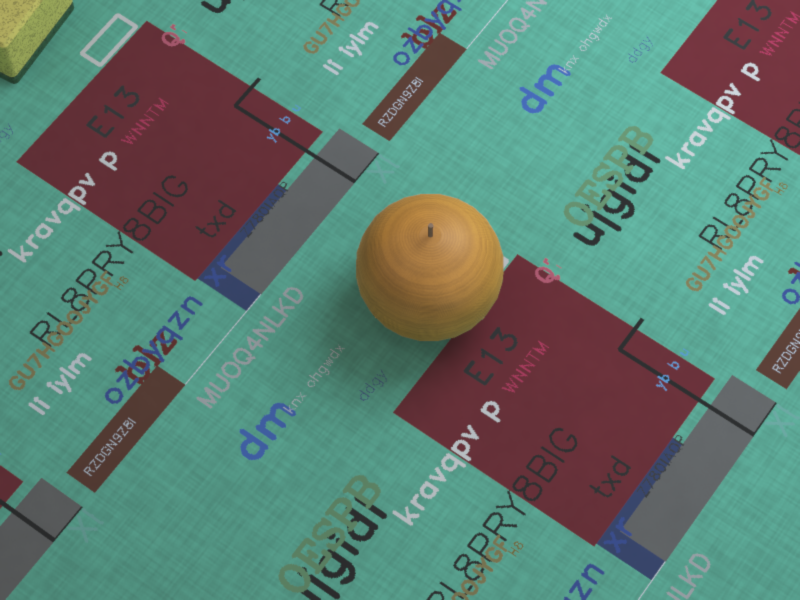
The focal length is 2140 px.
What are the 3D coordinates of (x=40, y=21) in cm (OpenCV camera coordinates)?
(-19.3, -15.0, 115.0)

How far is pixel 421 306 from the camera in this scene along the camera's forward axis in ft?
3.419

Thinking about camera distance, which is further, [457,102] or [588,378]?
[457,102]

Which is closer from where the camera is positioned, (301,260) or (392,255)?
(392,255)

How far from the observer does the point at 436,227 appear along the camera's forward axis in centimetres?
104.4

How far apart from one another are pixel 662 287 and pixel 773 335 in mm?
62

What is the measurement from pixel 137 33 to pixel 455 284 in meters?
0.259

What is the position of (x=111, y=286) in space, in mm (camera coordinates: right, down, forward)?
(-149, -7, 1107)

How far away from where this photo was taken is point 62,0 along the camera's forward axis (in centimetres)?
116.3

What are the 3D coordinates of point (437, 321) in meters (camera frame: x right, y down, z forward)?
(0.018, 0.011, 1.048)

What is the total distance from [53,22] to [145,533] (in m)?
0.298

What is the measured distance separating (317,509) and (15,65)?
0.978ft

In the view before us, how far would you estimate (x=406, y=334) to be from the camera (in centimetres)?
106.3

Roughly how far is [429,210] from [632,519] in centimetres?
18.2

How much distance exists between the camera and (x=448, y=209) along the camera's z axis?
3.455 ft

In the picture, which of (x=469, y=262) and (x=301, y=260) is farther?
(x=301, y=260)

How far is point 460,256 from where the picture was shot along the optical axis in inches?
40.98

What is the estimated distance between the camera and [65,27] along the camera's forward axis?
117.7cm

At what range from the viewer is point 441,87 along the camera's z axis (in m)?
1.160

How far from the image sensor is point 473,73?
3.819 feet
